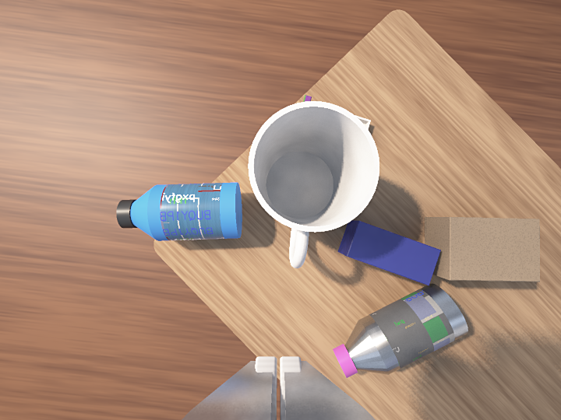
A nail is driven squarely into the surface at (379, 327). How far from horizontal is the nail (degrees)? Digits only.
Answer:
36
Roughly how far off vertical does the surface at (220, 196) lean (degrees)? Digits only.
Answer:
63
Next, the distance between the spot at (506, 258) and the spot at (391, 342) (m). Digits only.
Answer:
0.14
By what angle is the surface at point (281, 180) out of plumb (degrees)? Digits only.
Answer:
90
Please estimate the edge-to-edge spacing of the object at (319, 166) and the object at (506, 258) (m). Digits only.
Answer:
0.10
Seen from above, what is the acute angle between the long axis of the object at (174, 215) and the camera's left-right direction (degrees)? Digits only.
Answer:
2
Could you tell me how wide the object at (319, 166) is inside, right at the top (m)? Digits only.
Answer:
0.09
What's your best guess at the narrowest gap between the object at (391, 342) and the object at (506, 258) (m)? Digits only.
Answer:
0.01
